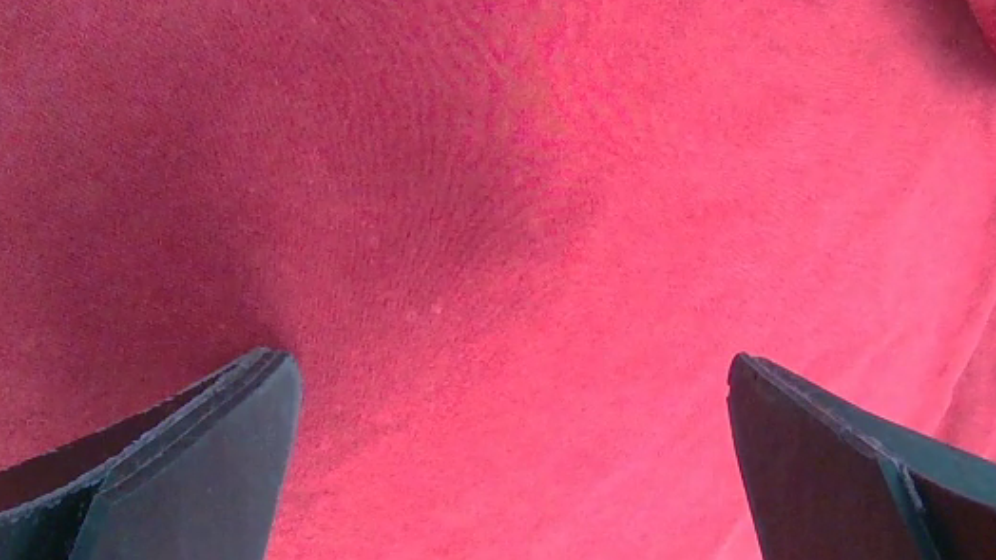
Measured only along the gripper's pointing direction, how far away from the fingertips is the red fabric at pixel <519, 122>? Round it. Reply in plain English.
Looks like 2in.

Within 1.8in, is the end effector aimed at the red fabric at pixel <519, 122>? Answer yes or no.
yes

